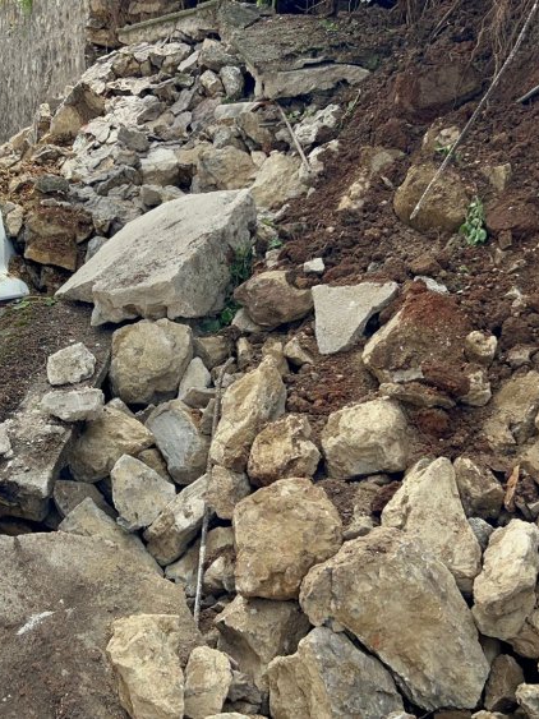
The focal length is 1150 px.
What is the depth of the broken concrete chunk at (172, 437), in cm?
464.1
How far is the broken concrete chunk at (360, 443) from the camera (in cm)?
416.8
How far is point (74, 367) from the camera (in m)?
5.02
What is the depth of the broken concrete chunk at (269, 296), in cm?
516.0
